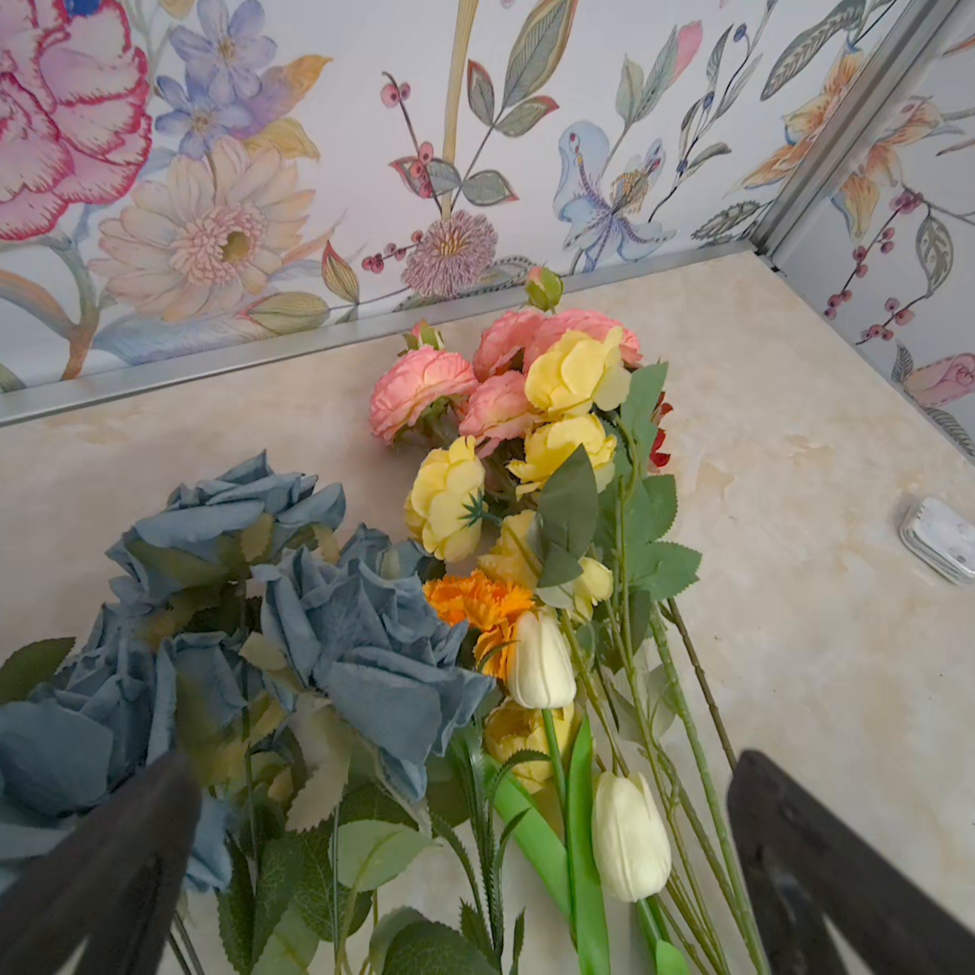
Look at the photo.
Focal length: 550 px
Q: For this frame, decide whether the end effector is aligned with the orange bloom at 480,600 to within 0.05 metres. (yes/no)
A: no
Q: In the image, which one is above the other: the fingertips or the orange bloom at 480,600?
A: the orange bloom at 480,600
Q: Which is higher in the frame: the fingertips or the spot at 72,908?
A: the fingertips
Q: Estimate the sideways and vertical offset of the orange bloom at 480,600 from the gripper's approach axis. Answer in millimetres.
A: right by 7 millimetres, down by 75 millimetres
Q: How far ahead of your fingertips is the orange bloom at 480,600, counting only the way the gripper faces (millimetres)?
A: 140 millimetres
